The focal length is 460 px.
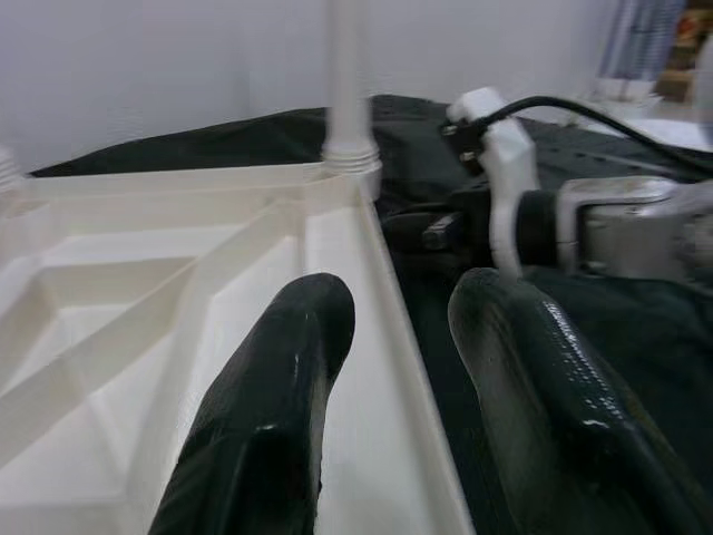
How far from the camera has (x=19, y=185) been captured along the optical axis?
35.1 centimetres

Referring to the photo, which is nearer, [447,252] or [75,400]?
[75,400]

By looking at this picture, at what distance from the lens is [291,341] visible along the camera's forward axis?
69 millimetres

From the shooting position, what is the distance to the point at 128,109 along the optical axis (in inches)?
20.40

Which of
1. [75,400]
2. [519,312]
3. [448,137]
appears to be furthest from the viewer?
[448,137]

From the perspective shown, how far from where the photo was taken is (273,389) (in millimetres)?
61

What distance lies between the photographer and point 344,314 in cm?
9.3

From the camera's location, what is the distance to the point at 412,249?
1.105 feet

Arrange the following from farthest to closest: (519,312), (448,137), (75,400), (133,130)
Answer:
(133,130), (448,137), (75,400), (519,312)

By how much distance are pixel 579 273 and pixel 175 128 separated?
50.1 cm

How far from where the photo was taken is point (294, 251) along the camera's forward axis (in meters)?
0.329

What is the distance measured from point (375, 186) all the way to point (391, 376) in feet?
0.731

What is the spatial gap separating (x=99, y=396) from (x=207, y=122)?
1.487ft

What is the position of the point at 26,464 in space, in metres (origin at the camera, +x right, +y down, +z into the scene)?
(-0.145, 0.086, 0.190)

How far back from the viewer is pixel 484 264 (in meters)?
0.314

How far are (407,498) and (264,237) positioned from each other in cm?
21.5

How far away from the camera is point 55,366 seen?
21.8 cm

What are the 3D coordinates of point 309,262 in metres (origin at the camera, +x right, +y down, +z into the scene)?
(-0.036, -0.001, 0.299)

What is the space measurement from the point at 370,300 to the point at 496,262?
90 millimetres

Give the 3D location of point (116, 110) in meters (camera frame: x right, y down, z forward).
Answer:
(-0.283, -0.175, 0.509)

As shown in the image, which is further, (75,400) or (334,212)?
(334,212)

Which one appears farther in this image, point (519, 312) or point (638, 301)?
point (638, 301)
